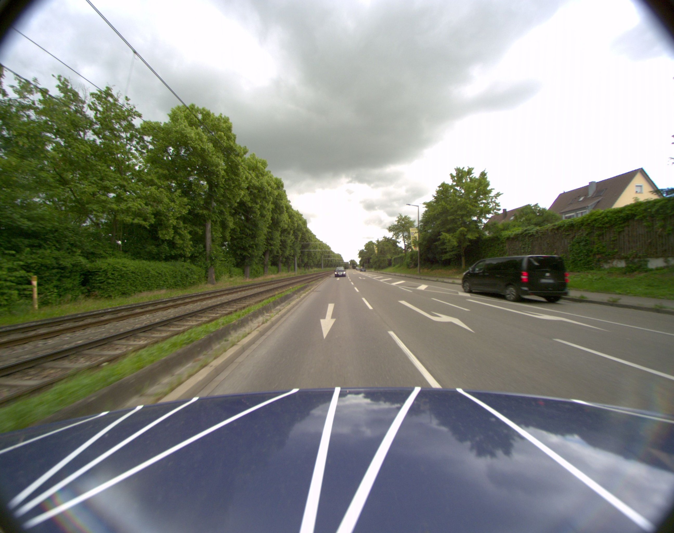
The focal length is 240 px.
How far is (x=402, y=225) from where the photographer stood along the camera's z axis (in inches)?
2019

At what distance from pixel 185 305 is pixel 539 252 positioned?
23702 millimetres

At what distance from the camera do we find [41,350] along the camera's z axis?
18.3 ft

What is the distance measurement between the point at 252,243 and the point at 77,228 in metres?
15.7

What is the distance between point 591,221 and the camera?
13.8 meters

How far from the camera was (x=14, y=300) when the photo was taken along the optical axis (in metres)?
9.31

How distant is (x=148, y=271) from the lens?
48.4 ft

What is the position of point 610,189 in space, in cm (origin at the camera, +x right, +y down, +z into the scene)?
(3907, -1134, 3398)

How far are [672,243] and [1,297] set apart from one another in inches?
1116

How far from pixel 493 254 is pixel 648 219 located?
13.3 m

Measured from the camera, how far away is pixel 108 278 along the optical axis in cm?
1270

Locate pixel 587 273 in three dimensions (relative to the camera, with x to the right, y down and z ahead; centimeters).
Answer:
(814, 13, 773)

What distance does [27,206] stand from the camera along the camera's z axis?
32.5ft

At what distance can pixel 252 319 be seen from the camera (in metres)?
6.47

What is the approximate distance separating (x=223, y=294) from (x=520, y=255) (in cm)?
2386

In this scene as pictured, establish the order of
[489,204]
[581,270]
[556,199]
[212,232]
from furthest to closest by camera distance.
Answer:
1. [556,199]
2. [489,204]
3. [212,232]
4. [581,270]

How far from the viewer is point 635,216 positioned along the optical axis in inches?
470

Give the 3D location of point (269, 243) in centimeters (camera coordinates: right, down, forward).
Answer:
(-1069, -402, 3660)

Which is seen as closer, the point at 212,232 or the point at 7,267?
the point at 7,267

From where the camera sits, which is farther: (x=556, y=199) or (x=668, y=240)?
(x=556, y=199)

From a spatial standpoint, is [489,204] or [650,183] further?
[650,183]

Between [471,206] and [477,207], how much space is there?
716 mm

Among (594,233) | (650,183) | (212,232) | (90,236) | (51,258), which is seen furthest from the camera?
(650,183)
